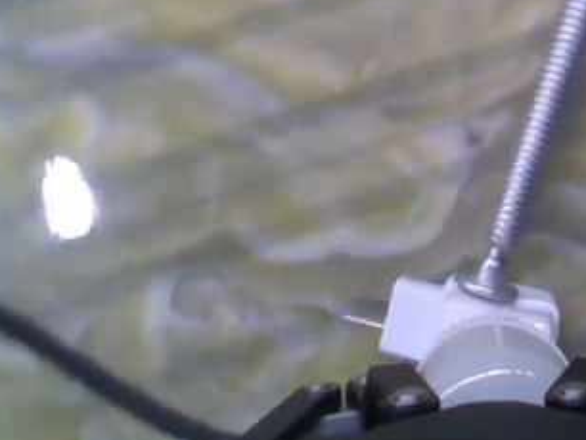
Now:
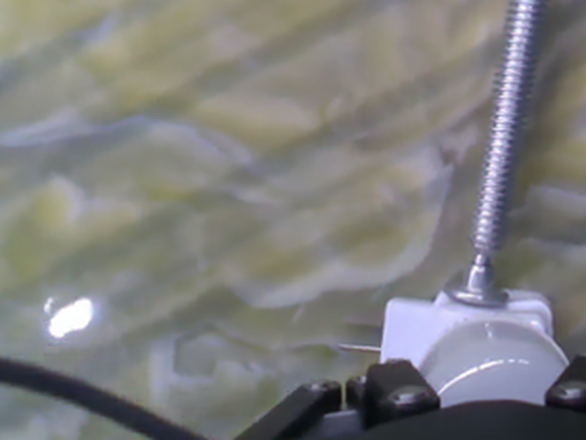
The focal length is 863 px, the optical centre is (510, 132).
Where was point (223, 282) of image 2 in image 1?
[231, 228]
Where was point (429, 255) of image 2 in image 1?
[441, 234]
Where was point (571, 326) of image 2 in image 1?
[574, 326]
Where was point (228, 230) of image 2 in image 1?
[245, 176]
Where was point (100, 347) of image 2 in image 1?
[100, 274]
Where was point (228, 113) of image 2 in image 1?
[263, 58]
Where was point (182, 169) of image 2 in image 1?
[208, 107]
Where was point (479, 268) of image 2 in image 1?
[493, 262]
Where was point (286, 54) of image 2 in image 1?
[330, 7]
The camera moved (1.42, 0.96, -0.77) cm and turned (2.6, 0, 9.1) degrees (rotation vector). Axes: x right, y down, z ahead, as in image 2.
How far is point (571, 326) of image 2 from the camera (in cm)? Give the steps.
Same point in image 1: (574, 326)
Lens distortion: small
Corrected for the turn = (574, 326) rotated by (-2.6, 0, -9.1) degrees = (608, 355)
Parallax in x = 608 - 571 = 37 px
Pixels from centre = 608 - 510 = 98 px
Depth = (focal length * move right - pixels from centre * move ahead) / parallax = (863 * 1.42 - 98 * (-0.77)) / 37 = (1225.46 - (-75.46)) / 37 = 1300.92 / 37 = 35.2 cm
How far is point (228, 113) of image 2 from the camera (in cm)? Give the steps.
Same point in image 1: (263, 58)
Lens distortion: small
Corrected for the turn = (263, 58) rotated by (-2.6, 0, -9.1) degrees = (258, 137)
Parallax in x = 258 - 228 = 30 px
Pixels from centre = 258 - 510 = -252 px
Depth = (focal length * move right - pixels from centre * move ahead) / parallax = (863 * 1.42 - (-252) * (-0.77)) / 30 = (1225.46 - 194.04) / 30 = 1031.42 / 30 = 34.4 cm
